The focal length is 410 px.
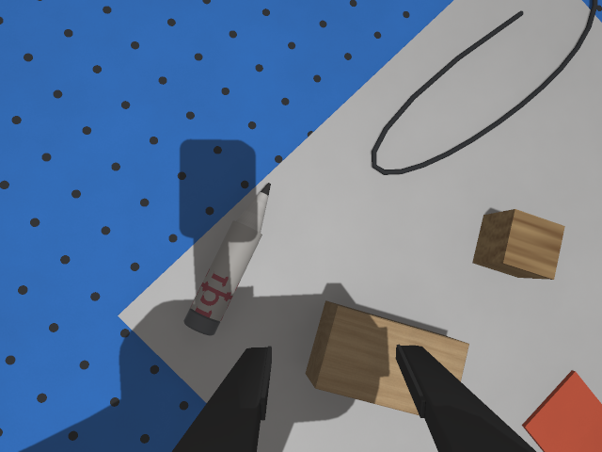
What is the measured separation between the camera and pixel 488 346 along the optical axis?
0.844 ft

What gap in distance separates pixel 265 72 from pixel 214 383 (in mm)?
185

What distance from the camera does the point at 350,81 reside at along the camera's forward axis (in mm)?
260

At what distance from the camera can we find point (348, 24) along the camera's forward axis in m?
0.263

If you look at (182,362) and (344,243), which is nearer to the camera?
(182,362)

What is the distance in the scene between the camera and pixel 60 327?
8.66 inches

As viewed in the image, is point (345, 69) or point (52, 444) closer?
point (52, 444)

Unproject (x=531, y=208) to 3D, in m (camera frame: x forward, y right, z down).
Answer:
(0.271, 0.153, -0.012)

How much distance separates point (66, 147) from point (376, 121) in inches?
7.18

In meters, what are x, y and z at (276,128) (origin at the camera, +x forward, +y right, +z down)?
(0.249, -0.015, -0.059)

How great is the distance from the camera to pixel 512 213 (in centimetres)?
23.7

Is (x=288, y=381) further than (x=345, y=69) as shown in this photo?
No

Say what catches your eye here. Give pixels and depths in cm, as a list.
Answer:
- block (369, 356): 21.3 cm
- marker (228, 267): 21.7 cm
- tile (567, 419): 25.9 cm

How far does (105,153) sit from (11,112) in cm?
5.3

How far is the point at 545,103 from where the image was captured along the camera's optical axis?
0.280 meters

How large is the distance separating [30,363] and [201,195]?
0.126 metres

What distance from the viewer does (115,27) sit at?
0.239 metres

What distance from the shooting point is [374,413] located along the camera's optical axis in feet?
0.793
